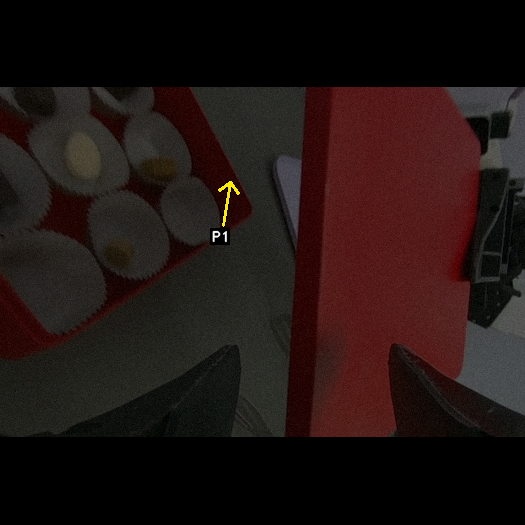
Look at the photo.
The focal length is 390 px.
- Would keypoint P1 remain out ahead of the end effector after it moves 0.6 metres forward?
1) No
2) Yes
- 1
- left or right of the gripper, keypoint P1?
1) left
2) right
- 1
